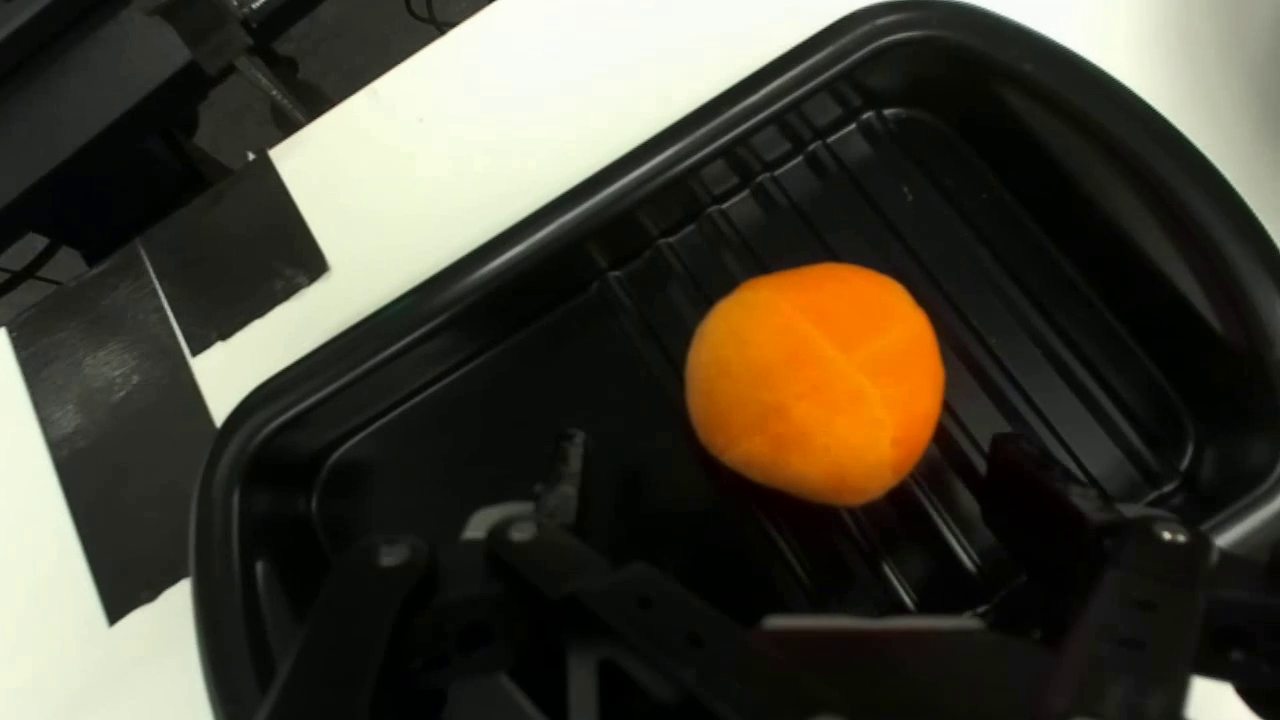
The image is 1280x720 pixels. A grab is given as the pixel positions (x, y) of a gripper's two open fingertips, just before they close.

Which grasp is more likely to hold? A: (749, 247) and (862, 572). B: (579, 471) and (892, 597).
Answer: A

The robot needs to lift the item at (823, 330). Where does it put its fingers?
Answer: [[658, 336], [970, 446]]

